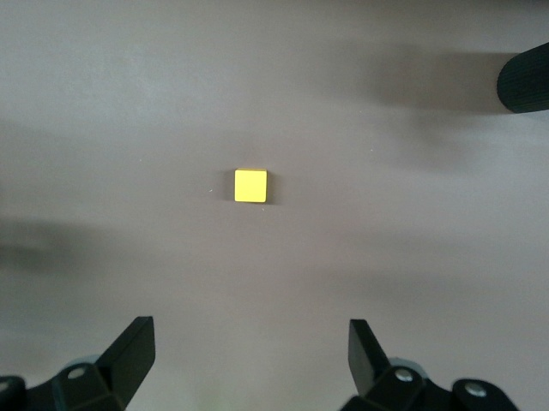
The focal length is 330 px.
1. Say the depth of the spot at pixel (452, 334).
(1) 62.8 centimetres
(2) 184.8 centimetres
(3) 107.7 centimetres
1
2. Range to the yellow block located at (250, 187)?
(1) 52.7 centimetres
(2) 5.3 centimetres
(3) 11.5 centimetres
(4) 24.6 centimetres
1
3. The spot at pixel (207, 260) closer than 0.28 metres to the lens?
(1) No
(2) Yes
1
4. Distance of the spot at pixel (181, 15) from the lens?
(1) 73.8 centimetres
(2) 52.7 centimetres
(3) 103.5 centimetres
2
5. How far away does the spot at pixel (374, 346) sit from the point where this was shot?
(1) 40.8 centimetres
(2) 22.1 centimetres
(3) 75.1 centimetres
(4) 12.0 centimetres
4
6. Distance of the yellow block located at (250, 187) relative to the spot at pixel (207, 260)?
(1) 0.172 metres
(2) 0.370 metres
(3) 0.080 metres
1
